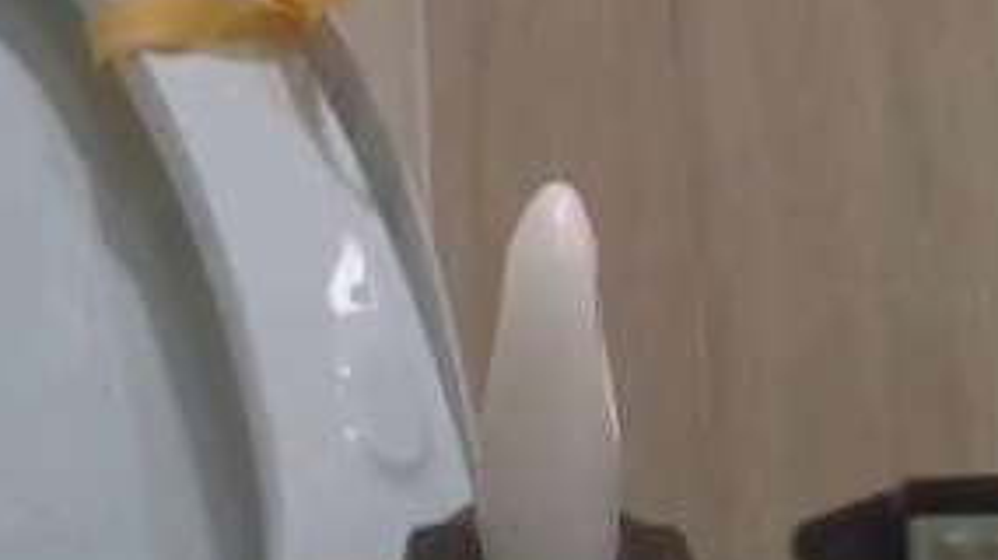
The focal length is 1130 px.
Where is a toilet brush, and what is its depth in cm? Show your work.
Pixel: (548, 418)
Endpoints: (481, 437), (621, 437)
Size in the image = 621 - 481 = 140 px
Real size ~ 2.2 cm
Depth = focal length * real size / size in the image = 1130 * 2.2 / 140 = 17.8 cm
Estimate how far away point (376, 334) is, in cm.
41.8
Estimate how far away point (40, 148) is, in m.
0.423
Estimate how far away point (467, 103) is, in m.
0.905
